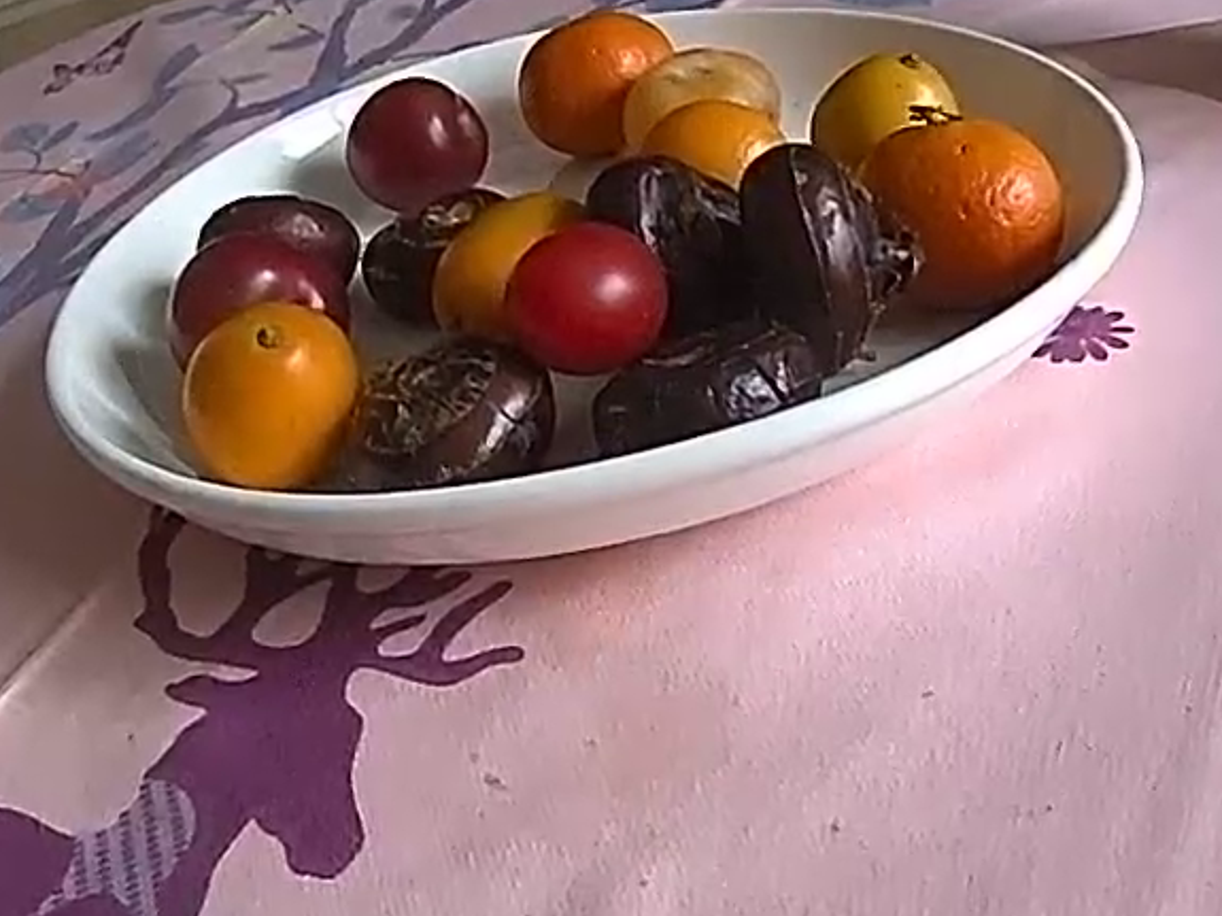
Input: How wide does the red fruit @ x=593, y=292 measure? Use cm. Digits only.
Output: 3.1
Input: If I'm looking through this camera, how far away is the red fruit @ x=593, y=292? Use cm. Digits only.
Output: 23.4
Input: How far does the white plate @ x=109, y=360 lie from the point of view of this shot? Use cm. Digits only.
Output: 27.7
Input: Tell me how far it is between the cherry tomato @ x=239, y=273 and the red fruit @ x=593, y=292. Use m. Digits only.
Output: 0.086
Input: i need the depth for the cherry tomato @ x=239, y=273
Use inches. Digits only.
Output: 10.2
